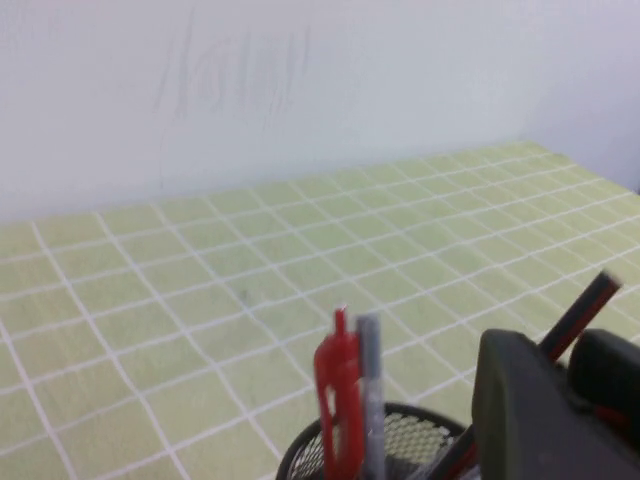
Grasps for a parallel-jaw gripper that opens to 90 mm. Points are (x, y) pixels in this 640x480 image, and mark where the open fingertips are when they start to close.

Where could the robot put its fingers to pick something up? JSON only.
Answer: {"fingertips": [[530, 324], [605, 373]]}

